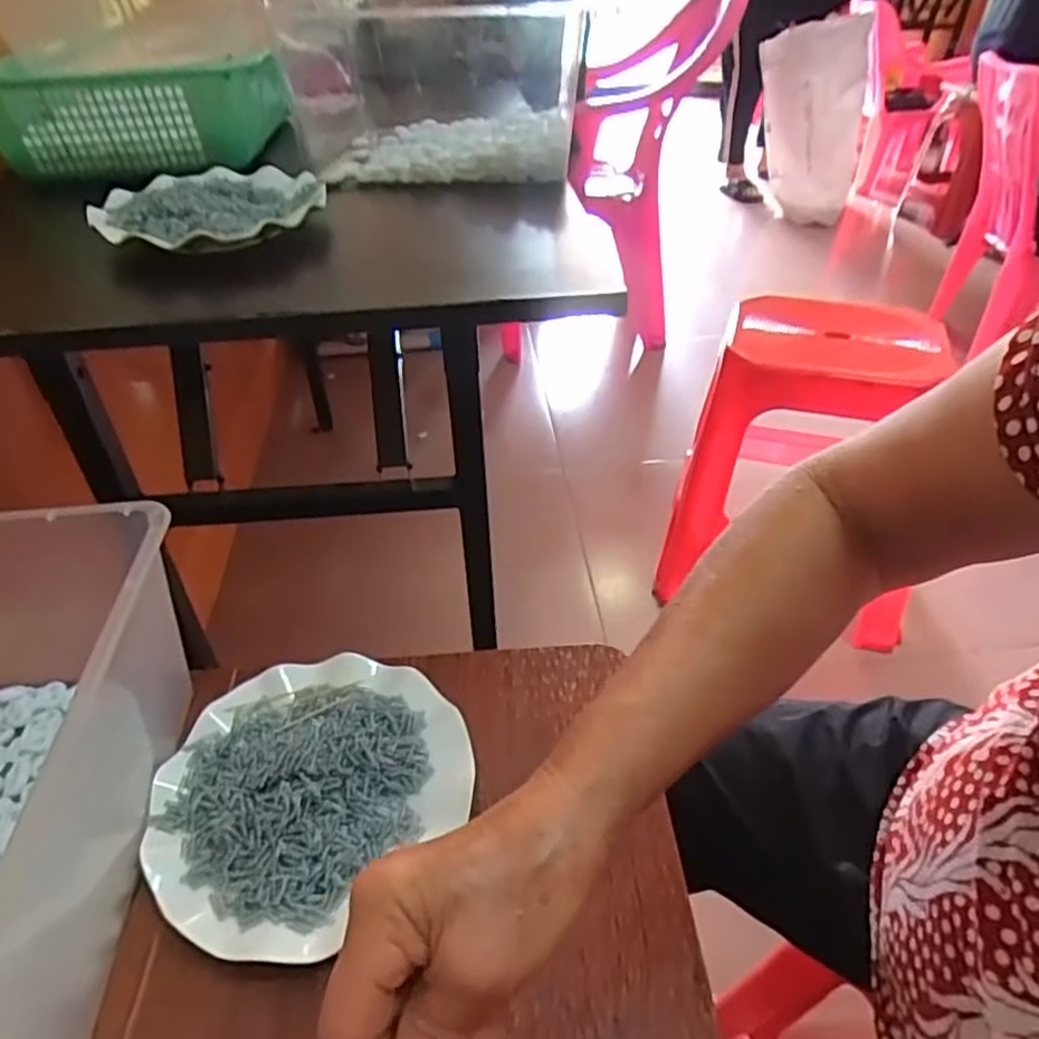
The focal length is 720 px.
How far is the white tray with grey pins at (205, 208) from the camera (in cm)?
60.6
